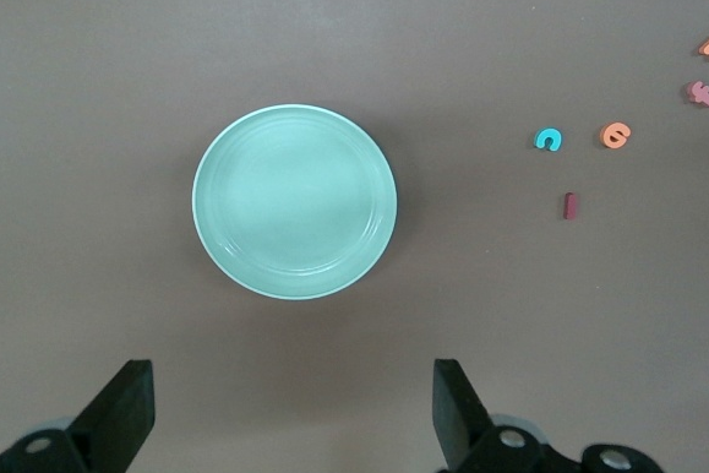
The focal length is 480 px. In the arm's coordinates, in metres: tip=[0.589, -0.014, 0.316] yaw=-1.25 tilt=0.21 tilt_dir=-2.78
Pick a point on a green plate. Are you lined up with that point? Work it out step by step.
Green plate: pixel (294, 194)
Spot straight below the gripper: (310, 160)
Offset right in the picture ≈ -0.018 m
Offset up in the picture ≈ -0.034 m
Picture right, in the arm's axes = (cos(yaw), sin(yaw)) = (cos(-1.25), sin(-1.25)) = (0.315, -0.949)
Picture up, in the arm's axes = (-sin(yaw), cos(yaw)) = (0.949, 0.315)
Move = offset right × picture right + offset up × picture up = -0.018 × (0.315, -0.949) + (-0.034) × (0.949, 0.315) = (-0.038, 0.006) m
New position = tip + move = (0.589, -0.014) + (-0.038, 0.006) = (0.551, -0.008) m
Distance to move = √((-0.038)² + 0.006²) = 0.038 m
Lined up (within 0.02 m)? 0.038 ≥ 0.02, so no
